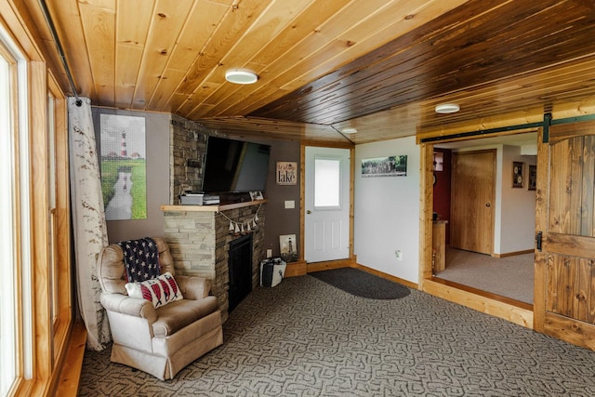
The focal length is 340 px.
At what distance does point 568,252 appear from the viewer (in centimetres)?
318

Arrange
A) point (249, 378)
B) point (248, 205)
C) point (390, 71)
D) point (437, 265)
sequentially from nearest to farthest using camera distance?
point (390, 71), point (249, 378), point (248, 205), point (437, 265)

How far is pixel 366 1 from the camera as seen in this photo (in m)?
1.35

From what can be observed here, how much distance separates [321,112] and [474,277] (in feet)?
11.1

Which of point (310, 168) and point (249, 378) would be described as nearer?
point (249, 378)

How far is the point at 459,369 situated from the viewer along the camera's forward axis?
8.82ft

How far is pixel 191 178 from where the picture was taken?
152 inches

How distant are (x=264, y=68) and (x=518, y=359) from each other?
9.94ft

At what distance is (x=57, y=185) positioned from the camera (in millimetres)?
2805

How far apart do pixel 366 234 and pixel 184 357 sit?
3.69m

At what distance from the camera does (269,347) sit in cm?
305

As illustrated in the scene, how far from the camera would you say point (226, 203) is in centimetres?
376

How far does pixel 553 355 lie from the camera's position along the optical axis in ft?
9.55

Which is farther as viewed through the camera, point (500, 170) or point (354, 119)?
point (500, 170)

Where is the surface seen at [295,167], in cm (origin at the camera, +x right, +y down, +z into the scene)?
(-4, -48, 539)

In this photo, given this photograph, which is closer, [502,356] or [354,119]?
[502,356]

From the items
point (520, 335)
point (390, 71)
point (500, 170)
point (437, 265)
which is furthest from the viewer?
point (500, 170)

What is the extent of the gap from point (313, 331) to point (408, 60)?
2560 mm

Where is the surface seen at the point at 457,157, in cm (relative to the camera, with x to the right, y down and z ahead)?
(328, -84, 705)

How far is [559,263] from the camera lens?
325 centimetres

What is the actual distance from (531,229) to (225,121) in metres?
6.18

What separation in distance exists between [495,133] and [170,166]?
3.42 m

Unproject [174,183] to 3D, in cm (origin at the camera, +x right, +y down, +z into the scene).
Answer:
(-124, -15, 346)
